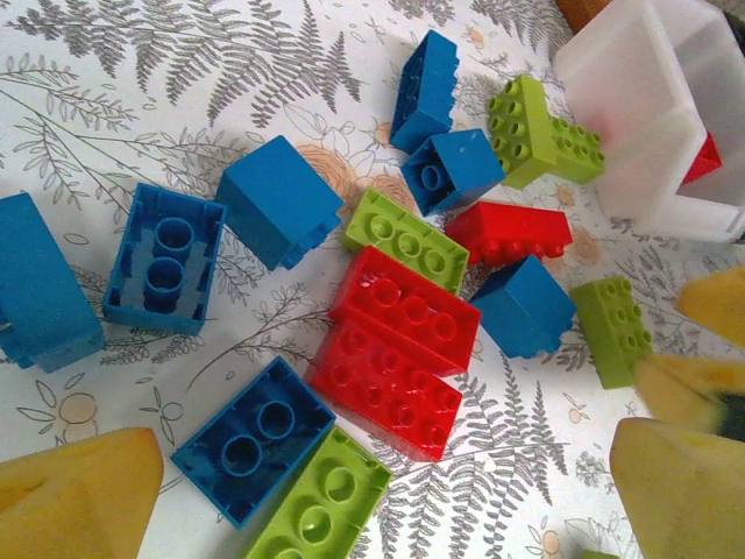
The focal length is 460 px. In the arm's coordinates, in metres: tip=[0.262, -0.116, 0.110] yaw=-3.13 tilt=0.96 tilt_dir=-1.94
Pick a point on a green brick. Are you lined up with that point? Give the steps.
Green brick: pixel (316, 502)
Where the gripper would land if it went straight down: (283, 459)
Gap right in the image ≈ 0.018 m
Gap up in the image ≈ -0.014 m
Image right, in the arm's axes = (cos(yaw), sin(yaw)) = (cos(-3.13), sin(-3.13)) = (-1.000, -0.012)
Image up, in the arm's axes = (-sin(yaw), cos(yaw)) = (0.012, -1.000)
Move = gap right × image right + gap up × image up = 0.018 × (-1.000, -0.012) + (-0.014) × (0.012, -1.000) = (-0.018, 0.014) m
Target = tip + move = (0.262, -0.116) + (-0.018, 0.014) = (0.244, -0.102) m
Distance to move = √((-0.018)² + 0.014²) = 0.023 m
Lined up (within 0.02 m)? 0.023 ≥ 0.02, so no
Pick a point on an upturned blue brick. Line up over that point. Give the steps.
Upturned blue brick: pixel (250, 437)
Where the gripper would land if it went straight down: (283, 459)
Gap right in the image ≈ -0.012 m
Gap up in the image ≈ 0.006 m
Image right, in the arm's axes = (cos(yaw), sin(yaw)) = (cos(-3.13), sin(-3.13)) = (-1.000, -0.012)
Image up, in the arm's axes = (-sin(yaw), cos(yaw)) = (0.012, -1.000)
Move = gap right × image right + gap up × image up = -0.012 × (-1.000, -0.012) + 0.006 × (0.012, -1.000) = (0.012, -0.006) m
Target = tip + move = (0.262, -0.116) + (0.012, -0.006) = (0.274, -0.122) m
Distance to move = √(0.012² + (-0.006)²) = 0.013 m
Already lined up (within 0.02 m)? 0.013 < 0.02, so yes
